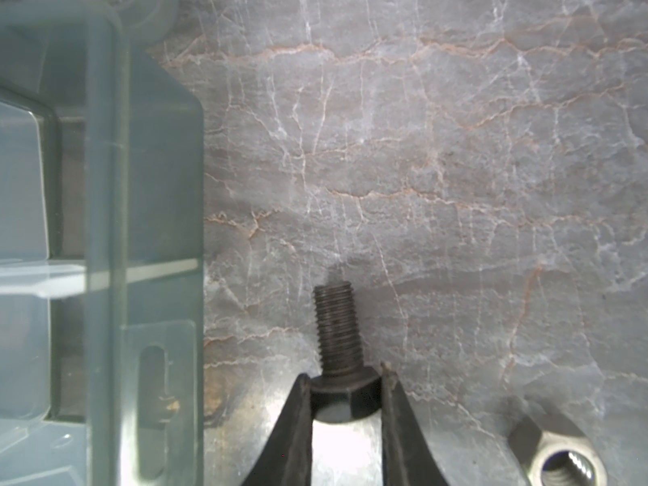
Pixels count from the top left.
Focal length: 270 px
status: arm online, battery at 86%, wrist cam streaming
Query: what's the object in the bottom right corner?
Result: a metal hex nut
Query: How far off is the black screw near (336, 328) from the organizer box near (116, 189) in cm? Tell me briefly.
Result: I get 7.4 cm.
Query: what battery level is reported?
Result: 86%
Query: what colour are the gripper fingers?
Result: The gripper fingers are dark grey to black.
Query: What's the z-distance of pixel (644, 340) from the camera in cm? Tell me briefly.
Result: Maybe 8.8 cm.
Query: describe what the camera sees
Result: A gripper's two dark fingers are at the head of a black hex bolt on a grey marbled surface, with a translucent plastic bin on the left and a metal nut at the lower right.
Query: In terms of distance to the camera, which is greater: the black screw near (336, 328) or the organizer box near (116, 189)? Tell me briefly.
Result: The black screw sits farther back.
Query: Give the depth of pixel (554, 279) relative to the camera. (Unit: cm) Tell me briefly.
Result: Somewhere near 9.4 cm.
